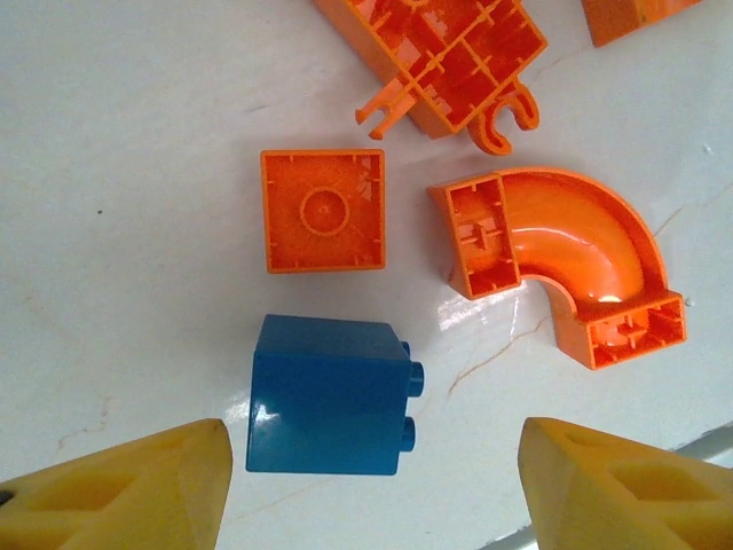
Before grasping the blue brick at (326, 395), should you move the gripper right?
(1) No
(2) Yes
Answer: 1
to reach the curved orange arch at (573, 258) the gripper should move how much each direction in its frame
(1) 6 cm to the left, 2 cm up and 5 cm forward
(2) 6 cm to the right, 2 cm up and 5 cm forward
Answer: 2
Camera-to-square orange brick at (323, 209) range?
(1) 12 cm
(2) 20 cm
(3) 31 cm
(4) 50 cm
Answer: 1
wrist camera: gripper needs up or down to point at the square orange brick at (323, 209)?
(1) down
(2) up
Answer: 2
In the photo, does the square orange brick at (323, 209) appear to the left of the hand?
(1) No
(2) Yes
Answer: 2
